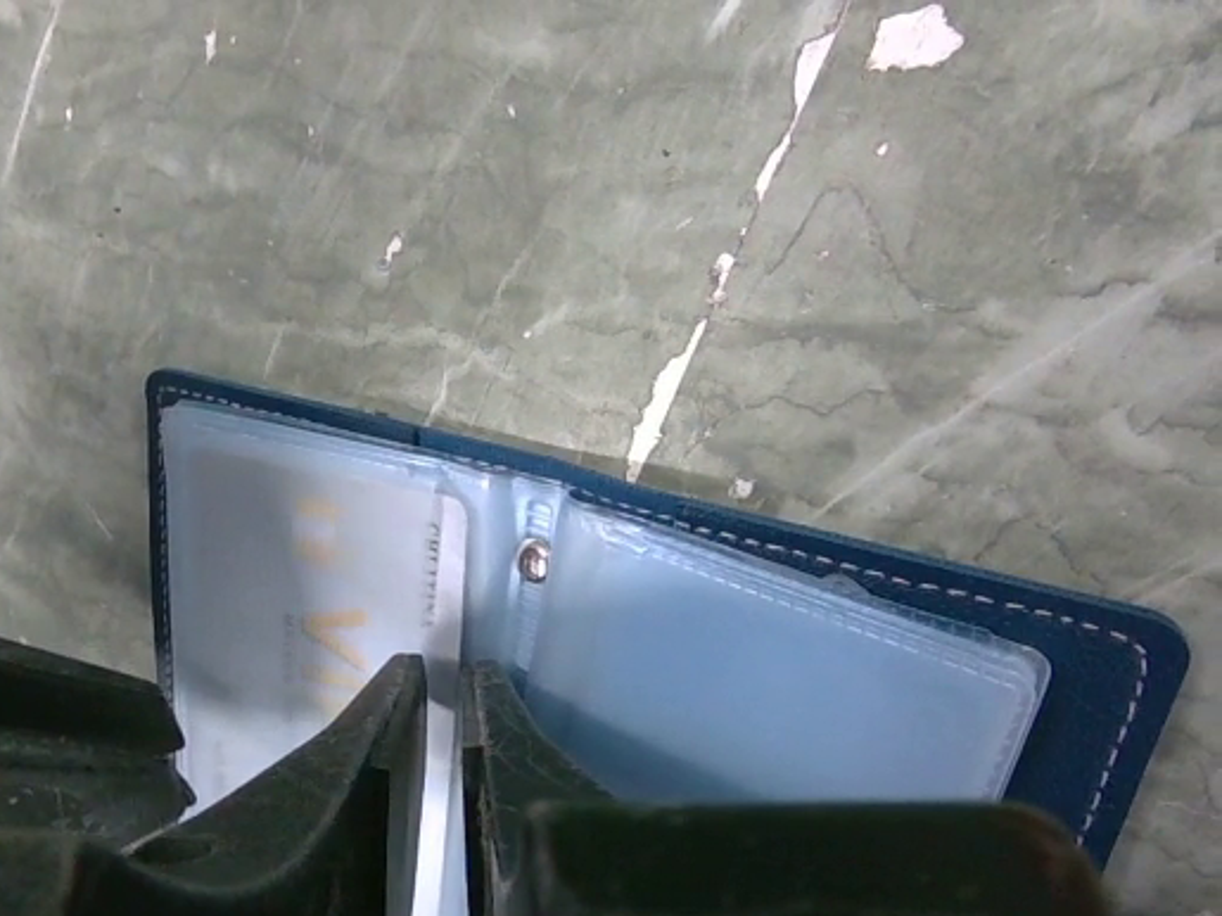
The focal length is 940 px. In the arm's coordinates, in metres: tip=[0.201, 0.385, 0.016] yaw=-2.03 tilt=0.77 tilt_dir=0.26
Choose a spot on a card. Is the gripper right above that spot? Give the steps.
Card: at (293, 622)
Spot straight below the gripper: (482, 654)
Error right in the picture ≈ -0.034 m
Error up in the picture ≈ 0.001 m
Picture right, in the arm's axes = (cos(yaw), sin(yaw)) = (cos(-2.03), sin(-2.03)) = (-0.443, -0.896)
Picture up, in the arm's axes = (-sin(yaw), cos(yaw)) = (0.896, -0.443)
Move = error right × picture right + error up × picture up = -0.034 × (-0.443, -0.896) + 0.001 × (0.896, -0.443) = (0.016, 0.030) m
Goal = tip + move = (0.201, 0.385) + (0.016, 0.030) = (0.217, 0.415) m
Distance to move = √(0.016² + 0.030²) = 0.034 m
Lined up (within 0.02 m)? 0.034 ≥ 0.02, so no
